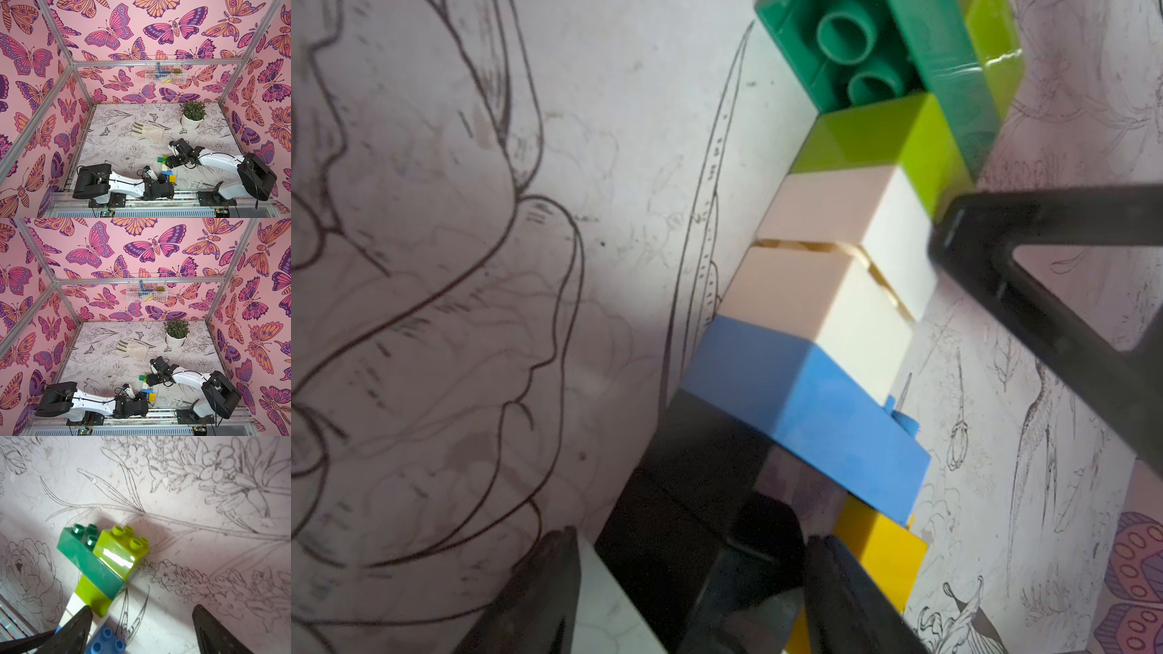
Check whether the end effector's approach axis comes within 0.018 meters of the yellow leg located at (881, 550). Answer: nope
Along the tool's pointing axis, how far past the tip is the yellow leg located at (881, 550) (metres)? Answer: 0.009
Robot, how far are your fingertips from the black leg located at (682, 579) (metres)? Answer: 0.011
